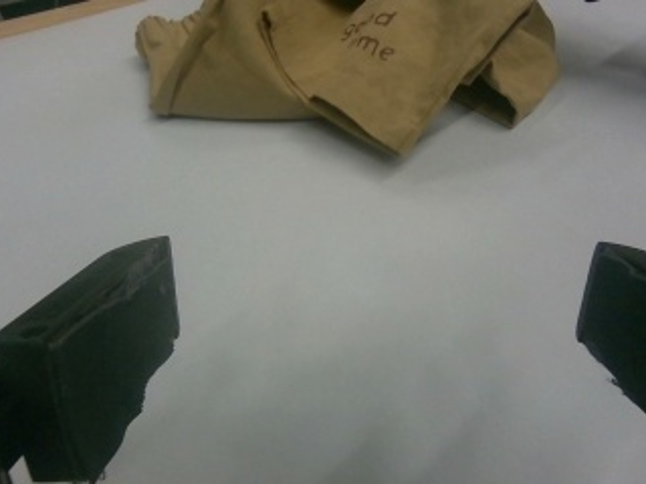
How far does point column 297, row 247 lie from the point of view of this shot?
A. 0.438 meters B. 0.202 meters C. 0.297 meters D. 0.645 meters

B

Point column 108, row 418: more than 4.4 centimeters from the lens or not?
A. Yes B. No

A

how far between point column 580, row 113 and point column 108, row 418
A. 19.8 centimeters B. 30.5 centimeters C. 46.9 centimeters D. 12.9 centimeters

B

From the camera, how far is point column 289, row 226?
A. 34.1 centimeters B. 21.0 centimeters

B

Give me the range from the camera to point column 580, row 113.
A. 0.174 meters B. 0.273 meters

B

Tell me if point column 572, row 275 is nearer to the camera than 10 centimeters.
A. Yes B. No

B

